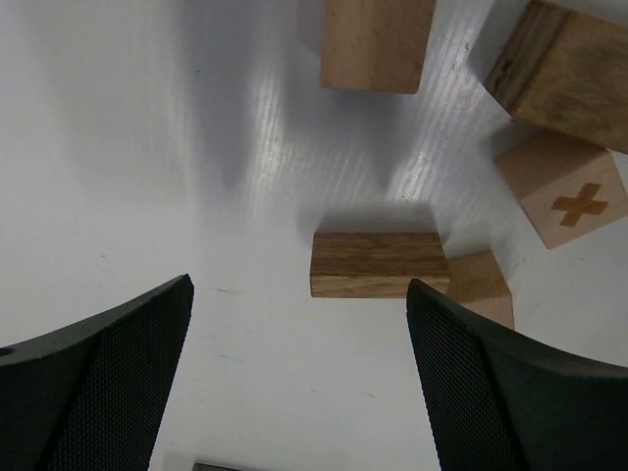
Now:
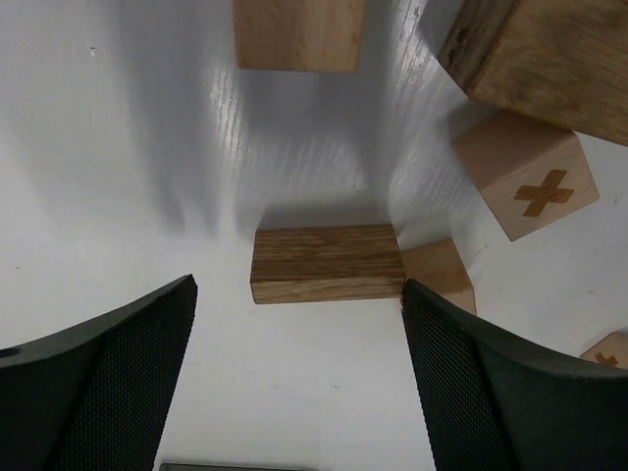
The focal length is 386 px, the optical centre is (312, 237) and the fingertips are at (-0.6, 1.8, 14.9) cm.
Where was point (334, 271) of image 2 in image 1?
[384, 270]
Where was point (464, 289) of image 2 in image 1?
[502, 296]
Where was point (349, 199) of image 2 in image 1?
[399, 209]
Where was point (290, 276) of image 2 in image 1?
[346, 272]
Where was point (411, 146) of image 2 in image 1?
[457, 162]
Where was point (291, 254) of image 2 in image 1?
[346, 254]
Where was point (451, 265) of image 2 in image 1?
[491, 274]
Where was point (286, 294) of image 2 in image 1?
[340, 289]
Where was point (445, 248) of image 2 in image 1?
[486, 259]
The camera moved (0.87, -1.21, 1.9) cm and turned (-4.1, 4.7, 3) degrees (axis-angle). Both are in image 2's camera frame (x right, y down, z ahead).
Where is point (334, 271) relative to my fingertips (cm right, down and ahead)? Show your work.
Same point in image 1: (384, 270)
Lens distortion: small
Corrected for the turn = (384, 270) rotated by (4.1, -4.7, -3) degrees = (352, 239)
Disparity in y = 239 - 271 = -32 px
Pixels from centre = 239 - 237 = 2 px
Depth = (focal length × move down - pixels from centre × move ahead) / disparity = (386 × (-1.21) - 2 × 1.9) / (-32) = (-467.06 - 3.8) / (-32) = -470.86 / (-32) = 14.7 cm
Right of the camera = (x - centre x) × depth / focal length = (334 - 312) × 14.7 / 386 = 0.8 cm
Down from the camera = (y - centre y) × depth / focal length = (271 - 237) × 14.7 / 386 = 1.3 cm
Offset = (right, down, depth) - fingertips = (0.8, 1.3, 14.7) - (-0.6, 1.8, 14.9) = (1.4, -0.5, -0.2) cm
Between the fingers? yes
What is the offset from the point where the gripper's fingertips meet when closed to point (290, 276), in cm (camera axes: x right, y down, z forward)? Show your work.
Same point in image 1: (346, 272)
Lens distortion: small
Corrected for the turn = (346, 272) rotated by (4.1, -4.7, -3) degrees = (315, 243)
Disparity in y = 243 - 276 = -33 px
Pixels from centre = 243 - 237 = 6 px
Depth = (focal length × move down - pixels from centre × move ahead) / disparity = (386 × (-1.21) - 6 × 1.9) / (-33) = (-467.06 - 11.4) / (-33) = -478.46 / (-33) = 14.5 cm
Right of the camera = (x - centre x) × depth / focal length = (290 - 312) × 14.5 / 386 = -0.8 cm
Down from the camera = (y - centre y) × depth / focal length = (276 - 237) × 14.5 / 386 = 1.5 cm
Offset = (right, down, depth) - fingertips = (-0.8, 1.5, 14.5) - (-0.6, 1.8, 14.9) = (-0.2, -0.3, -0.4) cm
Between the fingers? yes
